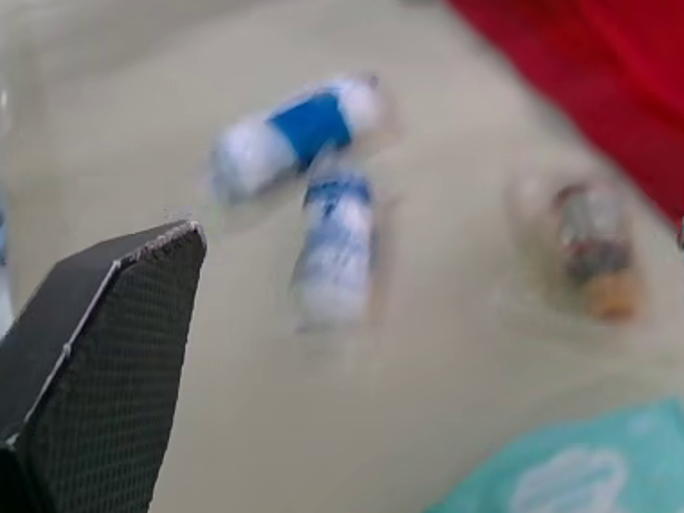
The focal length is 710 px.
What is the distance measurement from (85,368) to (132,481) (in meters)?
0.02

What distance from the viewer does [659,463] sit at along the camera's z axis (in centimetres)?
24.0

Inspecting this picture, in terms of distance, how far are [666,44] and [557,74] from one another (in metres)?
0.07

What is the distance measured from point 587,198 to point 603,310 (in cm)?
5.1

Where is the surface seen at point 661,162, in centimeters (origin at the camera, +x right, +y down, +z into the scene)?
(15.6, -4.6, 33.2)

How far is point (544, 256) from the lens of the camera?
311 mm

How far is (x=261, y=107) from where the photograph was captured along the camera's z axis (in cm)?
37.7

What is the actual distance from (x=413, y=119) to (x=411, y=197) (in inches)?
2.12

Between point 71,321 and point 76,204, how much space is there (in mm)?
301

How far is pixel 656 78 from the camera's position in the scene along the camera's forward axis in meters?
0.36

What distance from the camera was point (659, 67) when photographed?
36.6cm

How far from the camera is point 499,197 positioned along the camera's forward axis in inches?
13.10

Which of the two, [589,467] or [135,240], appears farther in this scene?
[589,467]

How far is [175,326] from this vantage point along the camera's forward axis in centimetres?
9.3

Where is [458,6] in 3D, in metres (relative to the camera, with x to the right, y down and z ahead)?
(0.071, -0.153, 0.416)

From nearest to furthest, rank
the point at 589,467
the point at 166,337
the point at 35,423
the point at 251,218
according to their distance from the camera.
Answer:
the point at 35,423
the point at 166,337
the point at 589,467
the point at 251,218

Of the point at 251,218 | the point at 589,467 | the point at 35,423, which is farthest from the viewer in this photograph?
the point at 251,218

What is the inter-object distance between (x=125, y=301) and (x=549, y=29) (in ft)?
1.23

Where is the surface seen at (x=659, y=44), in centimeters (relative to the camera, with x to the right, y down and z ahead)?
(17.8, -11.9, 37.5)

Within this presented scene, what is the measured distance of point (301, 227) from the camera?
32.7 cm

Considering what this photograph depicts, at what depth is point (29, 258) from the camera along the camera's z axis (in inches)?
13.43

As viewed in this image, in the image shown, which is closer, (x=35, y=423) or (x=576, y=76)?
(x=35, y=423)

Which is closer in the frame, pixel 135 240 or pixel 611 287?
pixel 135 240
